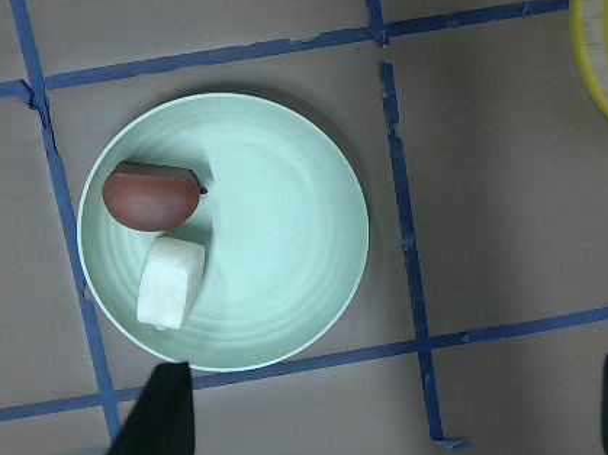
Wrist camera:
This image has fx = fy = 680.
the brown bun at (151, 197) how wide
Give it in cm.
Approximately 6.3 cm.
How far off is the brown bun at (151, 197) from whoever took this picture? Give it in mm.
Approximately 450 mm.
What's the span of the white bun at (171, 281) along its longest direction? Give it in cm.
Approximately 6.3 cm.
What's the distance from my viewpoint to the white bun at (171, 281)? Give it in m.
Approximately 0.451 m.
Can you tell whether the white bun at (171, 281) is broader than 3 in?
No.
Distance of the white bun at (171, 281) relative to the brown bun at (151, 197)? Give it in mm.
Approximately 58 mm.
